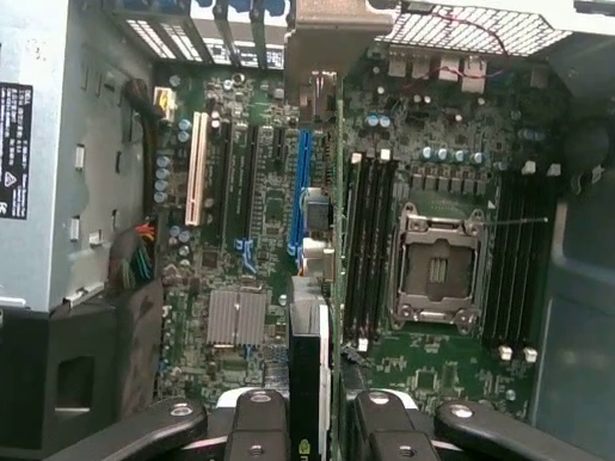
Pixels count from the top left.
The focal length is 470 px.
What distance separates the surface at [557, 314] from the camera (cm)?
37.6
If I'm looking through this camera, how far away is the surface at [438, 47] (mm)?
331
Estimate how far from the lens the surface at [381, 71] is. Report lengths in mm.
361
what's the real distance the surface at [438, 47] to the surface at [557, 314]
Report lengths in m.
0.225
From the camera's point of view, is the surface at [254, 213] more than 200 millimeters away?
Yes
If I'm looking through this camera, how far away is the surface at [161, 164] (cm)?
35.8
